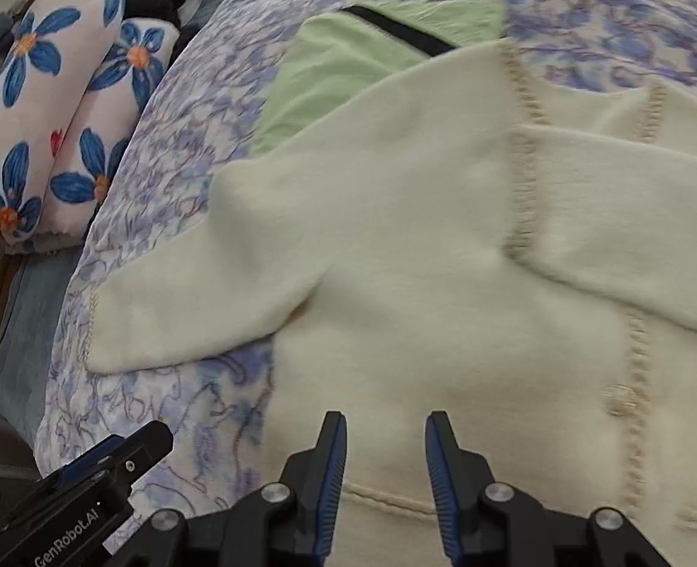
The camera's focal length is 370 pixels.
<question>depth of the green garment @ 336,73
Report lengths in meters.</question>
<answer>Approximately 0.370 m</answer>
